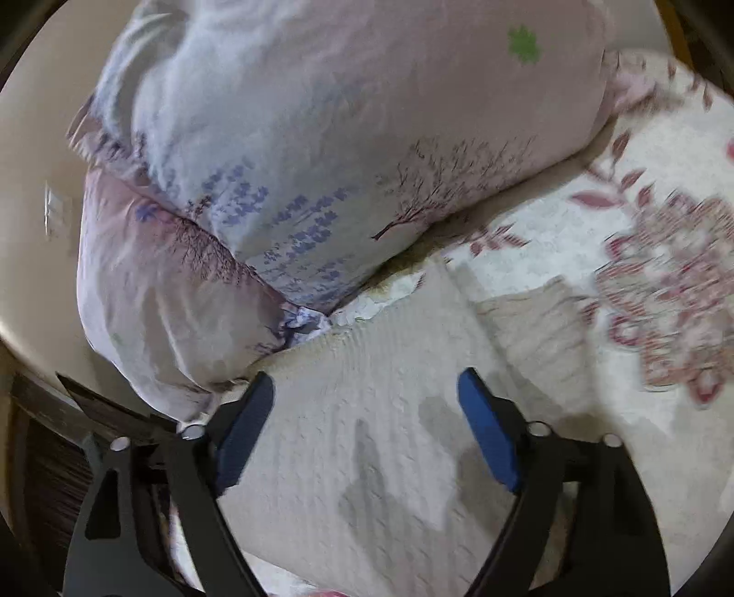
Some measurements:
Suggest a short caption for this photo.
Gripper over a beige cloth beside floral pillows
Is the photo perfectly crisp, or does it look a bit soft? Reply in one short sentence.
It looks a bit soft, with fine detail smeared in places.
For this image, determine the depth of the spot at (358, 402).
About 0.220 metres.
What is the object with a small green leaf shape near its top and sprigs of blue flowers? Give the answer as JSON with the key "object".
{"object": "pillow"}
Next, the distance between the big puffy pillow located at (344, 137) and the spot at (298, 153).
Approximately 0.029 metres.
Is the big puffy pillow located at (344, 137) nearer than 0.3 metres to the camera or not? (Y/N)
Y
